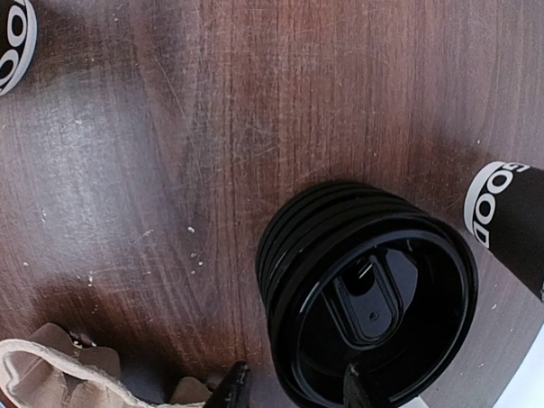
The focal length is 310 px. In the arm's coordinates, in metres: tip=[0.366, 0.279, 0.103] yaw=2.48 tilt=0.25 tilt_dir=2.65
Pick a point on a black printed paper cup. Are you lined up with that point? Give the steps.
Black printed paper cup: pixel (519, 204)
Spot straight below the gripper: (294, 368)
Gap right in the image ≈ 0.145 m
Gap up in the image ≈ 0.034 m
Image right, in the arm's axes = (cos(yaw), sin(yaw)) = (cos(2.48), sin(2.48)) = (-0.789, 0.614)
Image up, in the arm's axes = (-sin(yaw), cos(yaw)) = (-0.614, -0.789)
Move = gap right × image right + gap up × image up = 0.145 × (-0.789, 0.614) + 0.034 × (-0.614, -0.789) = (-0.135, 0.062) m
Goal = tip + move = (0.366, 0.279) + (-0.135, 0.062) = (0.231, 0.341) m
Distance to move = √((-0.135)² + 0.062²) = 0.149 m
Lined up (within 0.02 m)? 0.149 ≥ 0.02, so no
